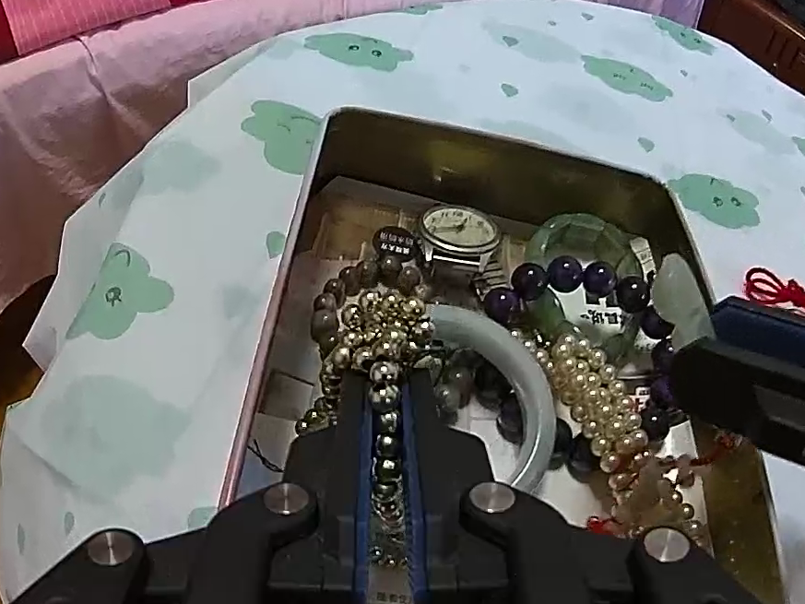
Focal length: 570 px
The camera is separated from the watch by 0.216 metres.
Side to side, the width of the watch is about 0.032 metres.
